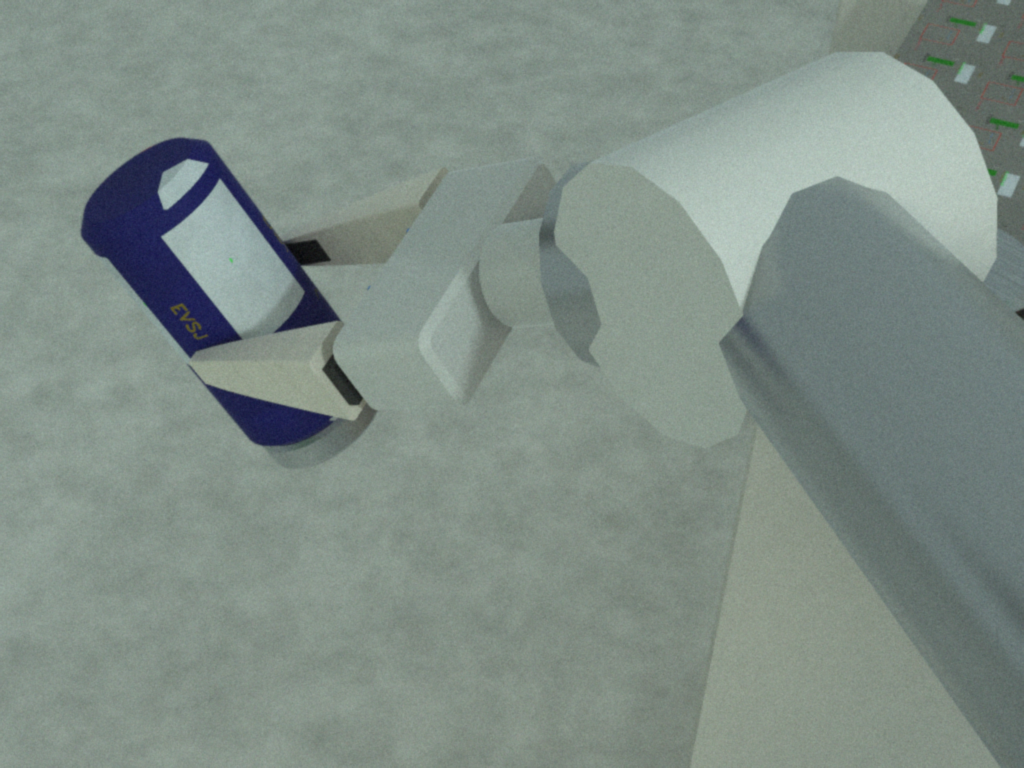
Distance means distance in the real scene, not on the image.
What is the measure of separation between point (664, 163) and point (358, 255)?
0.24 m

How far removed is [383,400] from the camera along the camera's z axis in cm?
60.4

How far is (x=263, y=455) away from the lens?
2.08 metres

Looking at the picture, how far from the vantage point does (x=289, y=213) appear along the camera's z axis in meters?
2.48

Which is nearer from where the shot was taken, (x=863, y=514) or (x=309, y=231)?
(x=863, y=514)

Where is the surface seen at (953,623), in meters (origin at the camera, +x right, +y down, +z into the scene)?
(0.101, 0.055, 0.363)

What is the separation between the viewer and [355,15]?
9.591 ft

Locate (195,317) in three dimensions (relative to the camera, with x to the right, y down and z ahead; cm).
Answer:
(-13.3, -2.8, 66.5)

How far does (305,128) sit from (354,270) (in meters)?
0.40

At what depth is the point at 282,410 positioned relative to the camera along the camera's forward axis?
695 mm

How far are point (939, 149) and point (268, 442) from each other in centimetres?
33.6

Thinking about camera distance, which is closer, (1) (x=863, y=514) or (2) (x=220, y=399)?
(1) (x=863, y=514)

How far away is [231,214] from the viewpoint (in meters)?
0.66

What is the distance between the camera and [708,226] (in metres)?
0.47

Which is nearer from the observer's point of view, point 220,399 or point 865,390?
point 865,390

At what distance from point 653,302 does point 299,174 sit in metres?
2.11

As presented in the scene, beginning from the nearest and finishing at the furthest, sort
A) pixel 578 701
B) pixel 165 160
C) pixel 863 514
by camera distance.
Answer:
pixel 863 514 → pixel 165 160 → pixel 578 701

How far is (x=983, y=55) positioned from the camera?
0.96 metres

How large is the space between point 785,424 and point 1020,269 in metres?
0.33

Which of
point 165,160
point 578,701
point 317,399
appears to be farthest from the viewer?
point 578,701

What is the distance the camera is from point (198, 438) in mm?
2111

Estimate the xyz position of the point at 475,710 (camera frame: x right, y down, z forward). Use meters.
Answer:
(-0.041, 0.366, 1.779)

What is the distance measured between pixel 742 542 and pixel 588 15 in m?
2.28
